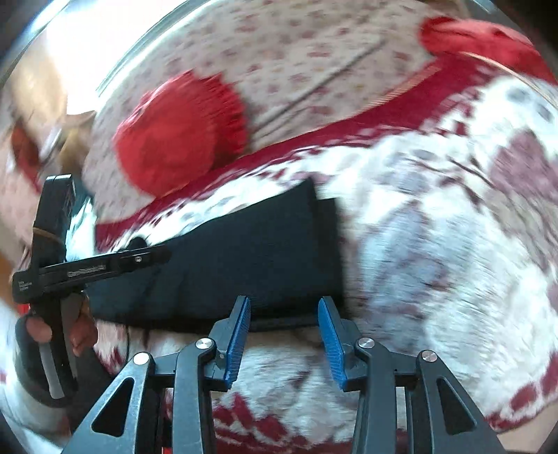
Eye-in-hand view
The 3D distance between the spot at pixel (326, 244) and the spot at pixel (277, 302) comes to two inches.
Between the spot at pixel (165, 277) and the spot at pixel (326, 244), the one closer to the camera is the spot at pixel (326, 244).
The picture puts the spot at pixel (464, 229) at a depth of four inches.
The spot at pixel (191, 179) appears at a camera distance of nineteen inches.
